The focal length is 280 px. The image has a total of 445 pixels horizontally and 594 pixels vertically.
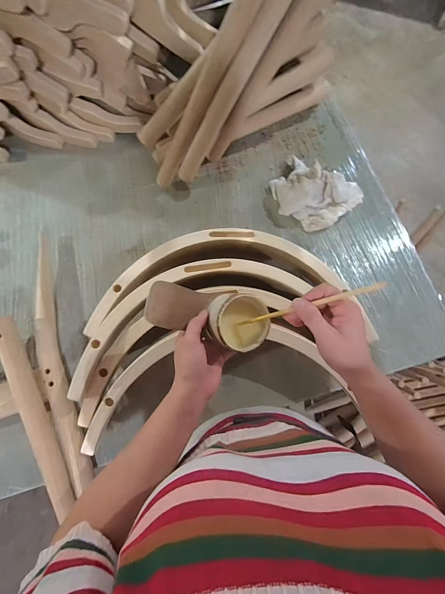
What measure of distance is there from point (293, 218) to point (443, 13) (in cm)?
236.5

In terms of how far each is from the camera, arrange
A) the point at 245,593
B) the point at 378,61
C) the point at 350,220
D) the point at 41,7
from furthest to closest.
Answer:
1. the point at 378,61
2. the point at 350,220
3. the point at 41,7
4. the point at 245,593

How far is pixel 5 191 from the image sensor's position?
2.203ft

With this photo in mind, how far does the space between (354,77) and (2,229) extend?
2217 millimetres

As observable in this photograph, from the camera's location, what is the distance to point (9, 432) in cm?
52.0

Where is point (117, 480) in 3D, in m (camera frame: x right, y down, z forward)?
(-0.120, 0.210, 0.320)

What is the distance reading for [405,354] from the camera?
557mm

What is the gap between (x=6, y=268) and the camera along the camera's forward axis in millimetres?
619

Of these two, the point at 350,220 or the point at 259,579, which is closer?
the point at 259,579

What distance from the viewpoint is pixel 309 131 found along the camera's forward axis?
2.308 feet

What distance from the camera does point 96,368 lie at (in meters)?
0.490

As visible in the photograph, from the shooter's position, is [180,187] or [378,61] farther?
[378,61]

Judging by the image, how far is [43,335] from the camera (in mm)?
552

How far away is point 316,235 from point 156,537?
59.2cm

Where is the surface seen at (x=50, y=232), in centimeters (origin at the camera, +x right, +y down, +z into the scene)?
(-39.1, -14.5, 63.3)

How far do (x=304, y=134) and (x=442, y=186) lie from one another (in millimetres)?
1498

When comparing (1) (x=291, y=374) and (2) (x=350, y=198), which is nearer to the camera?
(1) (x=291, y=374)

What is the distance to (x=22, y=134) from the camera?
67.6 cm

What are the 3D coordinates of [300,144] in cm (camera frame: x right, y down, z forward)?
(19.5, -38.1, 69.7)

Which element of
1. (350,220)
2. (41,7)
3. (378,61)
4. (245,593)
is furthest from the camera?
(378,61)

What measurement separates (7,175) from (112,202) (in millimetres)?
280

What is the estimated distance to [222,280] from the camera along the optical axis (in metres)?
0.525

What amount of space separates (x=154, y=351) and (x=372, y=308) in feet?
1.486
